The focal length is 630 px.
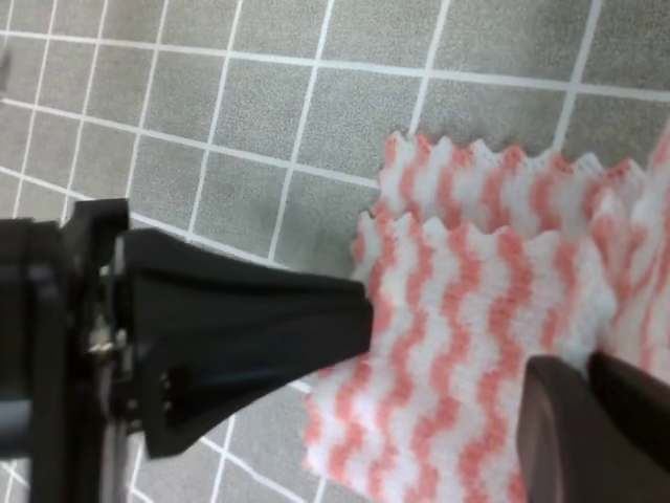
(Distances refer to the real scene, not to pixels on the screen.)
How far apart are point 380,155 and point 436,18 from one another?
4.7 cm

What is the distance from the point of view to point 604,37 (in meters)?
0.177

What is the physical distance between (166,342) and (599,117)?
13.0cm

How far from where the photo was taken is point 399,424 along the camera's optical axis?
200mm

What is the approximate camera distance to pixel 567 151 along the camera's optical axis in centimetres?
18.2

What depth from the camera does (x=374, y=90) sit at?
0.725ft

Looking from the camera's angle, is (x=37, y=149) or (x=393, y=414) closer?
(x=393, y=414)

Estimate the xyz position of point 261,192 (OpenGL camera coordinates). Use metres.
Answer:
(-0.025, 0.031, -0.250)

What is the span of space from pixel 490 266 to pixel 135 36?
8.17 inches

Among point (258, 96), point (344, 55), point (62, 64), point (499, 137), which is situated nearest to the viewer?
point (499, 137)

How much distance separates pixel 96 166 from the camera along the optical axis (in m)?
0.315

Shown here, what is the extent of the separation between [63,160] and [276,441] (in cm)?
19.3

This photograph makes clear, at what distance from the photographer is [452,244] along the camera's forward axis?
19.8cm

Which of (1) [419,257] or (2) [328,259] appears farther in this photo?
(2) [328,259]

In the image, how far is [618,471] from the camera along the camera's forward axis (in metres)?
0.075

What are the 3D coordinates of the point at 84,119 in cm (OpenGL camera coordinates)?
(-12.1, 7.6, -32.3)

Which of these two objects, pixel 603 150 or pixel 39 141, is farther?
pixel 39 141

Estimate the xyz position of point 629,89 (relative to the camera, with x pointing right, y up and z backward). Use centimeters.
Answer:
(8.2, 4.8, -17.3)

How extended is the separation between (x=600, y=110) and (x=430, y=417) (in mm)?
101

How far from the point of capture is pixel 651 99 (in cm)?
16.9

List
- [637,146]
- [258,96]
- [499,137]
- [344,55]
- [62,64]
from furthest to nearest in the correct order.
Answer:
1. [62,64]
2. [258,96]
3. [344,55]
4. [499,137]
5. [637,146]

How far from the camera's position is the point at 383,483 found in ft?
0.670
